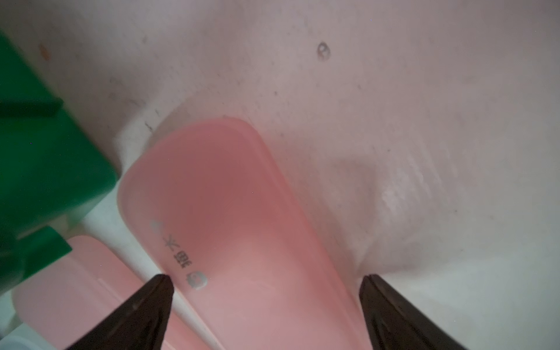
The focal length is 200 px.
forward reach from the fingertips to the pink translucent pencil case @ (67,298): 21 millimeters
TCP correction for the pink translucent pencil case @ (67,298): left by 141 millimeters, then down by 42 millimeters
